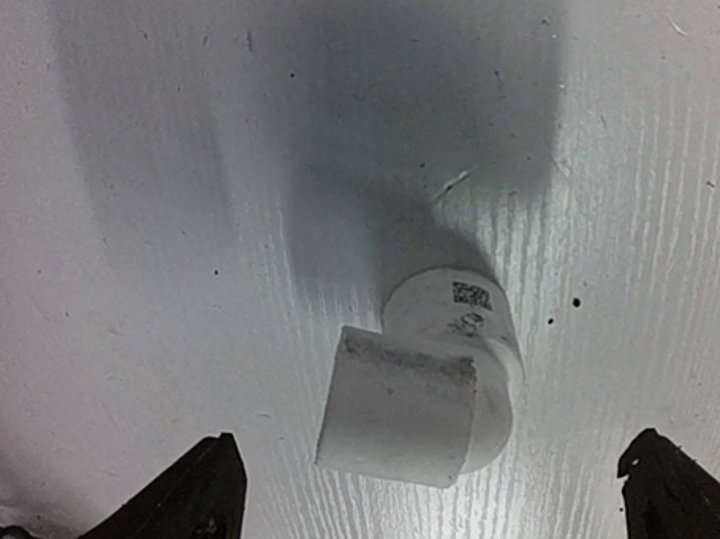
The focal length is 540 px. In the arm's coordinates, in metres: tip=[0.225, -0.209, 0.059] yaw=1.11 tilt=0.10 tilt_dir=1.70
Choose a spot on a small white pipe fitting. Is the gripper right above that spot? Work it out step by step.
Small white pipe fitting: at (424, 391)
Going straight down, the gripper lands at: (439, 434)
Offset right in the image ~ -0.002 m
Offset up in the image ~ 0.007 m
Image right, in the arm's axes = (cos(yaw), sin(yaw)) = (cos(1.11), sin(1.11)) = (0.445, 0.896)
Image up, in the arm's axes = (-sin(yaw), cos(yaw)) = (-0.896, 0.445)
Move = offset right * image right + offset up * image up = -0.002 * (0.445, 0.896) + 0.007 * (-0.896, 0.445) = (-0.007, 0.001) m
Target = tip + move = (0.225, -0.209) + (-0.007, 0.001) = (0.218, -0.208) m
Length of the move = sqrt((-0.007)**2 + 0.001**2) = 0.007 m
Lined up (within 0.02 m)? 0.007 < 0.02, so yes
